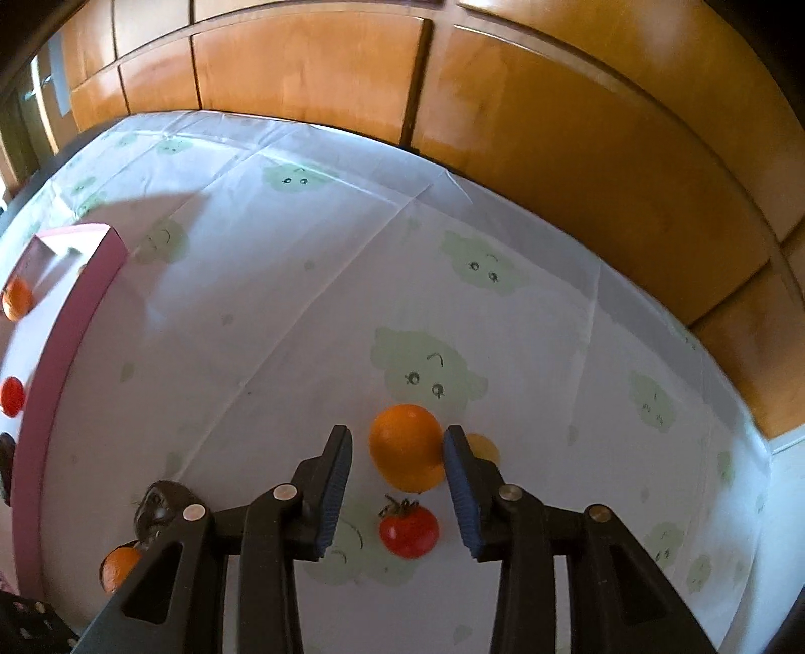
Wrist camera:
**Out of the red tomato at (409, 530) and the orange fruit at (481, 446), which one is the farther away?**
The orange fruit.

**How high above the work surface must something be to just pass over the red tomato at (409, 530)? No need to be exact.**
About 2 centimetres.

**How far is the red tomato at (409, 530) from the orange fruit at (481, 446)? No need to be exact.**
About 5 centimetres.

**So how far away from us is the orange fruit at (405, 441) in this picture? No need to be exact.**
About 12 centimetres.

